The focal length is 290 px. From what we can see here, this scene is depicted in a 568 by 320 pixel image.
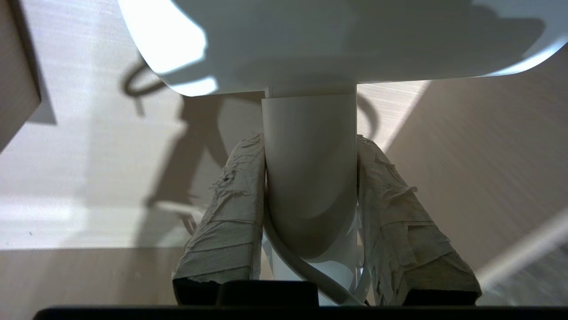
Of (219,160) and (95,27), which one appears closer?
(95,27)

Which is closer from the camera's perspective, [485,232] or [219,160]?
[485,232]

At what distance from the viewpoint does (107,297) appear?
25.4cm

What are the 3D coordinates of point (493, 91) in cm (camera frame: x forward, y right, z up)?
(17.3, 12.8, 4.3)

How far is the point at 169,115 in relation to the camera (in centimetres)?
20.2

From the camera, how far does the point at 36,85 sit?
0.555 feet

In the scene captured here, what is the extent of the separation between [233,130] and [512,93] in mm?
183

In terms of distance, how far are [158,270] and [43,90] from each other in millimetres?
189

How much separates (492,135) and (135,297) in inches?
12.29

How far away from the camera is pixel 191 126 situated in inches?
8.35

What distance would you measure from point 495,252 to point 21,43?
0.948 ft

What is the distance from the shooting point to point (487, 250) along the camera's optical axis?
0.546 feet

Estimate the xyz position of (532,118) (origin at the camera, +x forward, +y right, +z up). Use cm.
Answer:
(15.1, 13.3, 2.3)

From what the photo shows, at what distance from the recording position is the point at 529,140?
151 mm

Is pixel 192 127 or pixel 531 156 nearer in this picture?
pixel 531 156

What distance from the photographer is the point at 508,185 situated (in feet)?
0.523

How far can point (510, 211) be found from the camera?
0.513 feet

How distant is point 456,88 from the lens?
0.198 m

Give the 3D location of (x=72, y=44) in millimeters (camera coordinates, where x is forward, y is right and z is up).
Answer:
(159, -119, 65)

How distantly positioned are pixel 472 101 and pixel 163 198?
251mm

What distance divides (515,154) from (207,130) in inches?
7.80
